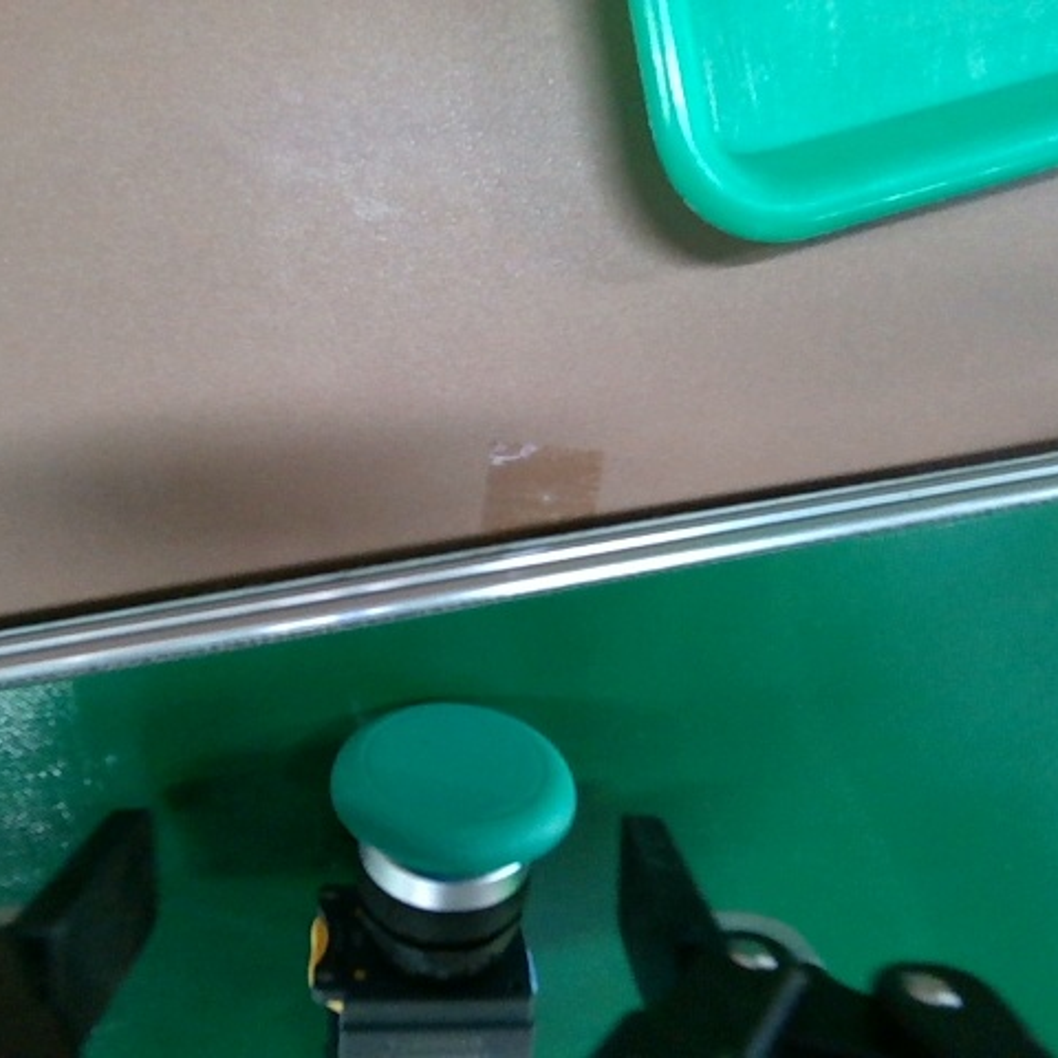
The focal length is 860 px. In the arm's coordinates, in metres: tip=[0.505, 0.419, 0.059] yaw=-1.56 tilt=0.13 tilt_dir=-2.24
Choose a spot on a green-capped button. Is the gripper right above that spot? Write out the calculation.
Green-capped button: pixel (450, 794)
Where the gripper would land: (394, 843)
Gap right in the picture ≈ 0.009 m
Gap up in the picture ≈ 0.021 m
Picture right, in the arm's axes = (cos(yaw), sin(yaw)) = (cos(-1.56), sin(-1.56)) = (0.011, -1.000)
Picture up, in the arm's axes = (-sin(yaw), cos(yaw)) = (1.000, 0.011)
Move = gap right × picture right + gap up × picture up = 0.009 × (0.011, -1.000) + 0.021 × (1.000, 0.011) = (0.021, -0.009) m
Target = tip + move = (0.505, 0.419) + (0.021, -0.009) = (0.526, 0.410) m
Length of the move = √(0.021² + (-0.009)²) = 0.023 m
Lined up (within 0.02 m)? 0.023 ≥ 0.02, so no
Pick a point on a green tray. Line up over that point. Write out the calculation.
Green tray: pixel (887, 111)
Where the gripper would land: (394, 843)
Gap right in the picture ≈ 0.127 m
Gap up in the picture ≈ 0.150 m
Picture right, in the arm's axes = (cos(yaw), sin(yaw)) = (cos(-1.56), sin(-1.56)) = (0.011, -1.000)
Picture up, in the arm's axes = (-sin(yaw), cos(yaw)) = (1.000, 0.011)
Move = gap right × picture right + gap up × picture up = 0.127 × (0.011, -1.000) + 0.150 × (1.000, 0.011) = (0.151, -0.125) m
Target = tip + move = (0.505, 0.419) + (0.151, -0.125) = (0.656, 0.294) m
Length of the move = √(0.151² + (-0.125)²) = 0.196 m
Lined up to begin with (within 0.02 m)? 0.196 ≥ 0.02, so no
